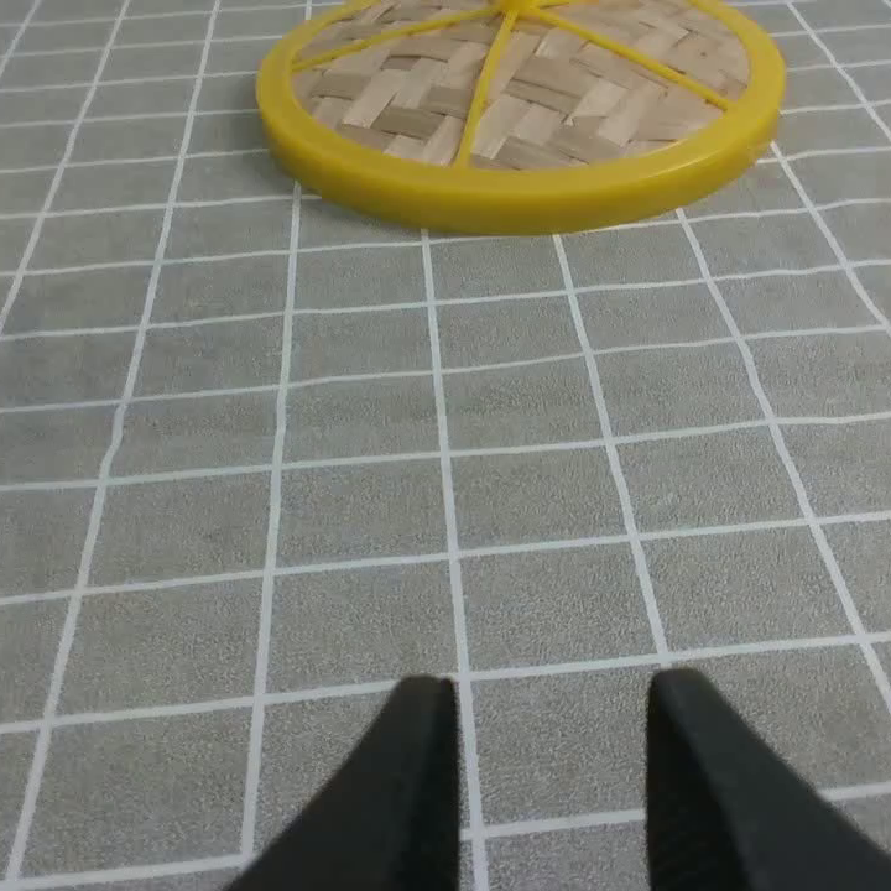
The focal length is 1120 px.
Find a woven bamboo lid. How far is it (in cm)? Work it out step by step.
Position in the image: (593, 97)
Edge pixels: (262, 115), (776, 115)
Apparent size = 776 - 262 = 514 px
Physical size ~ 20.8 cm
Depth = focal length * physical size / apparent size = 1120 * 20.8 / 514 = 45.3 cm
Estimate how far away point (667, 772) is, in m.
0.104
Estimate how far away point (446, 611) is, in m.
0.285
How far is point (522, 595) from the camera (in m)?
0.289
